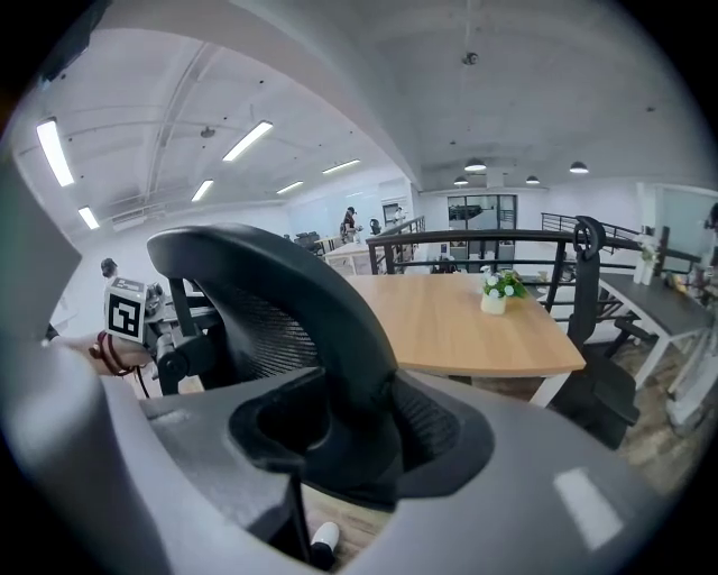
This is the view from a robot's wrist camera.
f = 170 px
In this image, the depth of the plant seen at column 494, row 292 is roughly 548 mm.
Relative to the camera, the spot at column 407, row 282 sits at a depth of 1068 mm.
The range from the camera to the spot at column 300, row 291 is 89 mm.
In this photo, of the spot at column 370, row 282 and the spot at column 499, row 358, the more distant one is the spot at column 370, row 282.
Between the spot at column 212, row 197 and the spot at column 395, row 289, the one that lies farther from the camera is the spot at column 212, row 197.
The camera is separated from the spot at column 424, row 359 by 495 mm.
